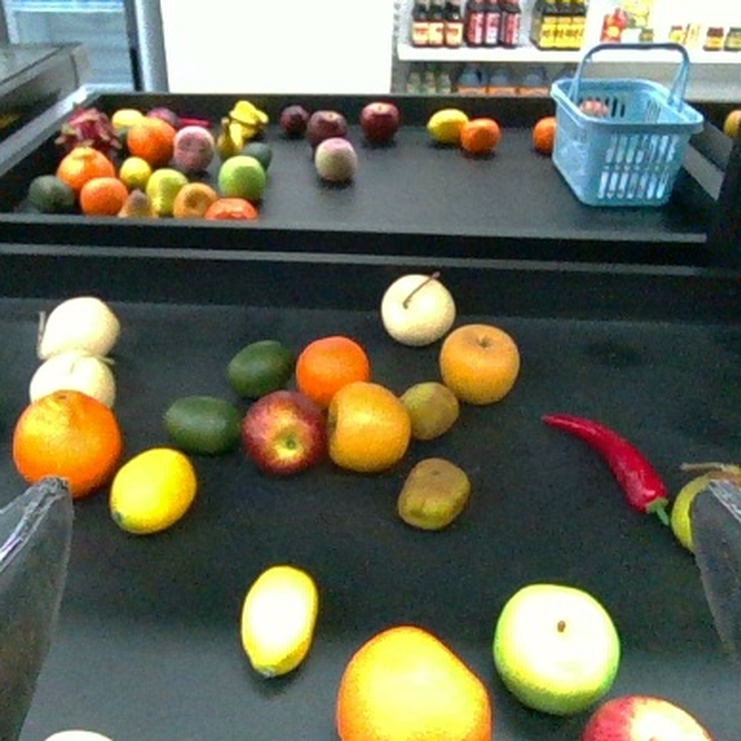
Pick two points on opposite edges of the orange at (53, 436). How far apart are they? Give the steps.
Physical span ≈ 9.9 cm
Opposite edges: (15, 424), (120, 459)
Apparent span = √((120 − 15)² + (459 − 424)²) = 111 px
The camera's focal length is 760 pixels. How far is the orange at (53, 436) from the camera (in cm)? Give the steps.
Depth = focal length × physical span ÷ apparent span = 760 × 9.9 ÷ 111 = 67.8 cm
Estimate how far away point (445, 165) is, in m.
1.62
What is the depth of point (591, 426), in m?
0.77
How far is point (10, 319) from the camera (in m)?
1.01
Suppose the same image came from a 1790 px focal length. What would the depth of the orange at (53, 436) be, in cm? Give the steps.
Depth = focal length × physical span ÷ apparent span = 1790 × 9.9 ÷ 111 = 159.6 cm
